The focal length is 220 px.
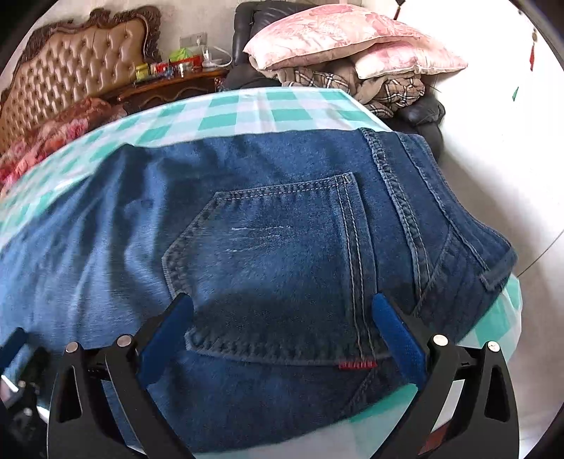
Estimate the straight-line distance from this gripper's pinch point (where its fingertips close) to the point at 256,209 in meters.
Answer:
0.058

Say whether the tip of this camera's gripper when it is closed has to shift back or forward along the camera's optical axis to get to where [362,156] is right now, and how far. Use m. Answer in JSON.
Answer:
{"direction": "forward", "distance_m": 0.032}

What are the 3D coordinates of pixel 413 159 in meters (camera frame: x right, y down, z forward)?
(0.121, -0.068, 0.166)

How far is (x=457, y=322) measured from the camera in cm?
9.3

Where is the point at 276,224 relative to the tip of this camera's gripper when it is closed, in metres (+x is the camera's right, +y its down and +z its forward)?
(-0.006, -0.042, 0.008)

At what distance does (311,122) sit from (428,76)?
90.8 cm

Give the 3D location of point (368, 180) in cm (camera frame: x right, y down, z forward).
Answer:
(6.4, -4.0, 15.2)

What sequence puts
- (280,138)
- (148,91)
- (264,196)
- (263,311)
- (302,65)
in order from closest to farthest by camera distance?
1. (263,311)
2. (264,196)
3. (280,138)
4. (302,65)
5. (148,91)

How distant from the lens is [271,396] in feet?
0.264

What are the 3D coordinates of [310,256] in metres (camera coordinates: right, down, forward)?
(0.015, 0.013, 0.123)

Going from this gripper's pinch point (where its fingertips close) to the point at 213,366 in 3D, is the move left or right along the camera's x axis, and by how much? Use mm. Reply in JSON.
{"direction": "left", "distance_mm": 35}

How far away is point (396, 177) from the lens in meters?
0.150

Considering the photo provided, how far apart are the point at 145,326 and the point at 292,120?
0.304 metres

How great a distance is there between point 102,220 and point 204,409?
0.565 ft

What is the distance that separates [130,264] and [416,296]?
18.4 centimetres

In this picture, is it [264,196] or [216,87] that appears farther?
[216,87]

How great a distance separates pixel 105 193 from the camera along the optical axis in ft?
0.519

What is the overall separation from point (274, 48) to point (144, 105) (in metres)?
0.735

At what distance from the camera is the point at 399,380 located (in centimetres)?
8.2

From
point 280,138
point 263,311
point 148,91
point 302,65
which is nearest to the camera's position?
point 263,311

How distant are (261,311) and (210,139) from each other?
17.6cm

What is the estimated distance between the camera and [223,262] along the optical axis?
0.402 feet

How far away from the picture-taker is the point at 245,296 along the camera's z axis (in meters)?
0.110

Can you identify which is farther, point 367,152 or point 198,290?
point 367,152

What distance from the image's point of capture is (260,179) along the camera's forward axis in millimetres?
161

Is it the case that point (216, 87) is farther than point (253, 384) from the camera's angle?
Yes

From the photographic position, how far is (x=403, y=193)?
143 millimetres
